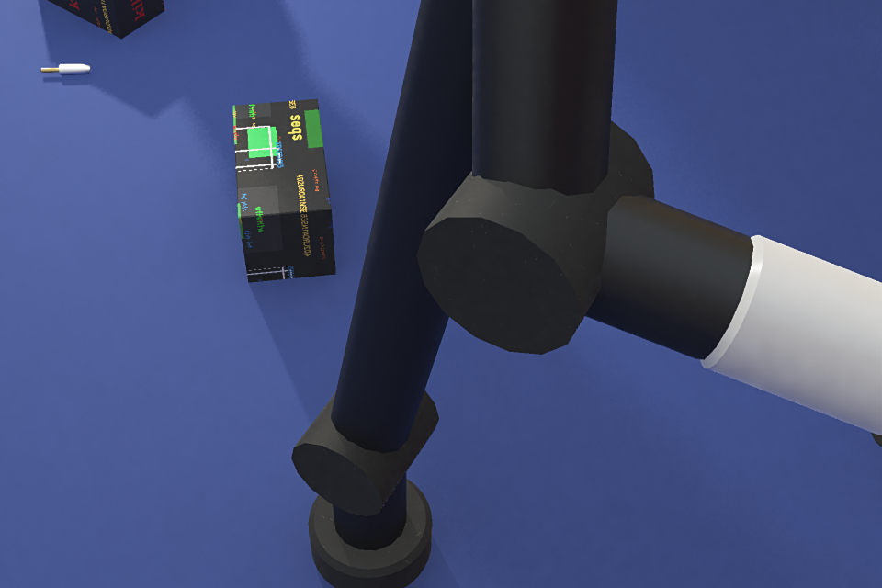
**Question:** Compare the depth of the box at pixel (283, 191) and the plug at pixel (69, 70). Which is farther?
**Answer:** the plug

**Question:** Need to know the nearer one: the spot at (521, 264) or the spot at (586, 333).
**Answer:** the spot at (521, 264)

**Question:** Given the spot at (699, 134) and the spot at (487, 213), return the one closer to the camera.
**Answer:** the spot at (487, 213)

**Question:** How far is the plug at pixel (69, 70) away from the box at pixel (283, 191)?
**Answer:** 13.0 inches

